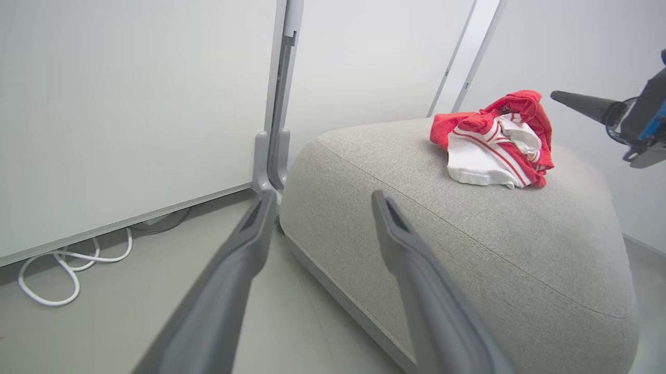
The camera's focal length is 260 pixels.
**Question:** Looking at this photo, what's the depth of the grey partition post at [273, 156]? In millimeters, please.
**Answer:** 788 mm

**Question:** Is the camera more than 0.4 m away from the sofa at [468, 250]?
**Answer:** no

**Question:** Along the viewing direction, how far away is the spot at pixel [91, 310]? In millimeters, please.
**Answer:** 446 mm

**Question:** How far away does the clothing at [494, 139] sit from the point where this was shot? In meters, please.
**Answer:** 0.39 m

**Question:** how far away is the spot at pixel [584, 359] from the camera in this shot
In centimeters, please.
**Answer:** 24 cm

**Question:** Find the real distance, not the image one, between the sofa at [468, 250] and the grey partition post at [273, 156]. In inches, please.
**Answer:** 24 in

